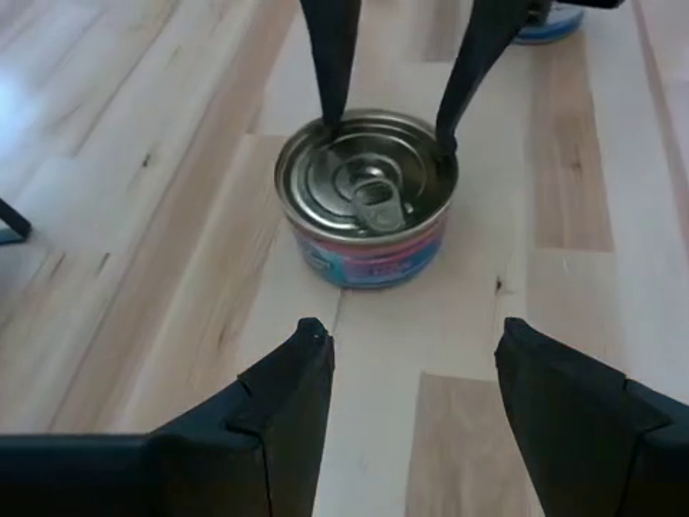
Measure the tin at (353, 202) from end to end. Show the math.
True size ≈ 8.4 cm
Edge pixels: (293, 226), (456, 163)
Size in pixels = sqrt((456 - 293)^2 + (226 - 163)^2) = 175 px
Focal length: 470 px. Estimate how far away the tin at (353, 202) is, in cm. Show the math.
Depth = focal length * true size / size in pixels = 470 * 8.4 / 175 = 22.6 cm
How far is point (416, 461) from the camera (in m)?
0.19
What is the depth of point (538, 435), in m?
0.08
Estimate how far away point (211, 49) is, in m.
0.36
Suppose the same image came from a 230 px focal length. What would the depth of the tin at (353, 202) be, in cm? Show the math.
Depth = focal length * true size / size in pixels = 230 * 8.4 / 175 = 11.0 cm
